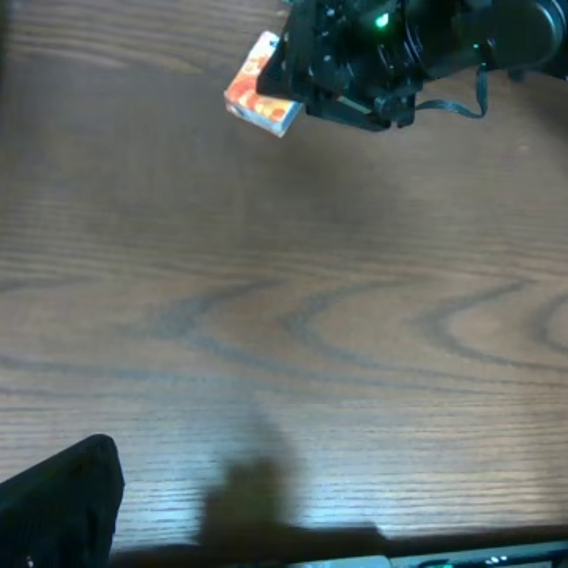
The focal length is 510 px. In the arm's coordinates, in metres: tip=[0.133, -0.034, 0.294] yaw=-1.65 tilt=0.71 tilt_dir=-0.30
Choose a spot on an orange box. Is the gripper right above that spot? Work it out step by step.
Orange box: pixel (270, 112)
Where the gripper would land: (282, 421)
Error right in the image ≈ -0.023 m
Error up in the image ≈ 0.240 m
Image right, in the arm's axes = (cos(yaw), sin(yaw)) = (cos(-1.65), sin(-1.65)) = (-0.079, -0.997)
Image up, in the arm's axes = (-sin(yaw), cos(yaw)) = (0.997, -0.079)
Move = error right × image right + error up × image up = -0.023 × (-0.079, -0.997) + 0.240 × (0.997, -0.079) = (0.241, 0.004) m
New position = tip + move = (0.133, -0.034) + (0.241, 0.004) = (0.374, -0.030) m
Distance to move = √(0.241² + 0.004²) = 0.241 m
Lined up (within 0.02 m)? 0.241 ≥ 0.02, so no
